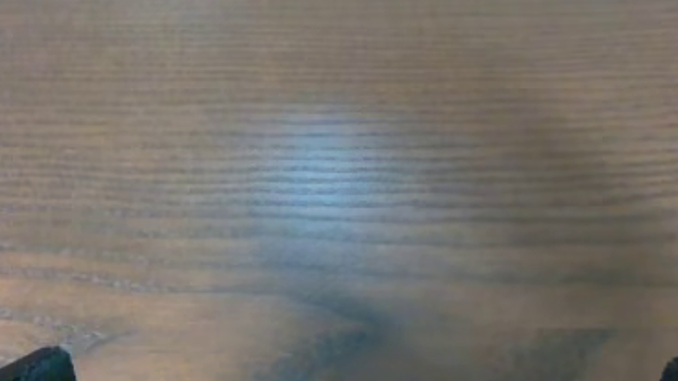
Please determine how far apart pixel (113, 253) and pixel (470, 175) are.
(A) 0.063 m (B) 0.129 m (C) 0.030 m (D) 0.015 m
B
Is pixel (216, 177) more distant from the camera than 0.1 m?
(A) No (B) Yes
B
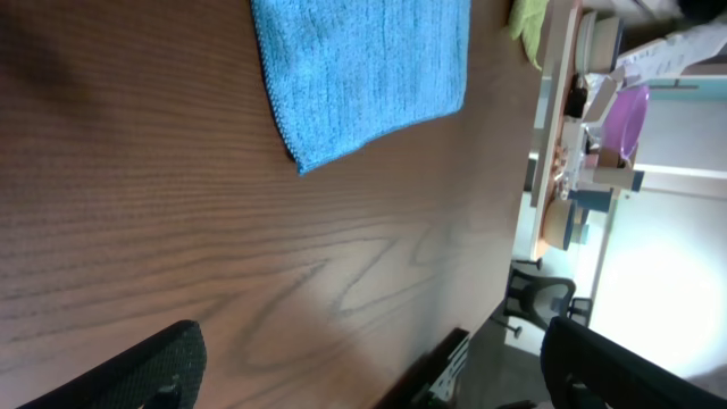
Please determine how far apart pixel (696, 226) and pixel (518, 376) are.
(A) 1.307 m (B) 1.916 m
B
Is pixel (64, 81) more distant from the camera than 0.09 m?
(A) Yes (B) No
A
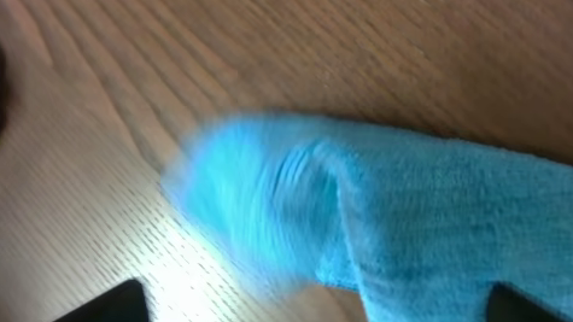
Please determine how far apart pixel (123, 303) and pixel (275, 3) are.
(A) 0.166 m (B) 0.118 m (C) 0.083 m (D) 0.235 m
A
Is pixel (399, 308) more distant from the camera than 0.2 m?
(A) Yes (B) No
B
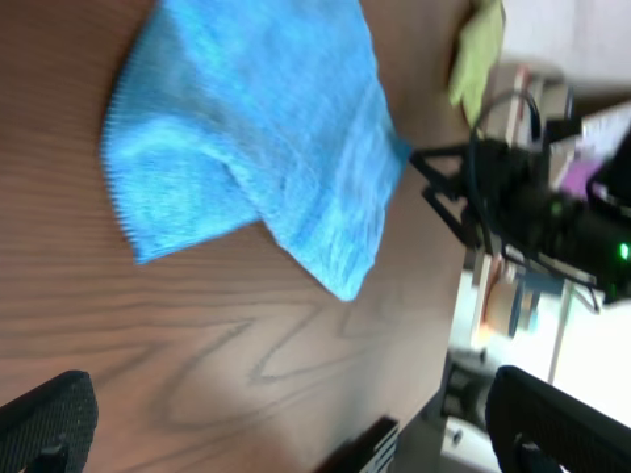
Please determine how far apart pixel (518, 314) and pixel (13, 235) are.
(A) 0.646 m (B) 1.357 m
B
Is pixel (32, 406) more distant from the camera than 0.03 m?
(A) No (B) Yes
B
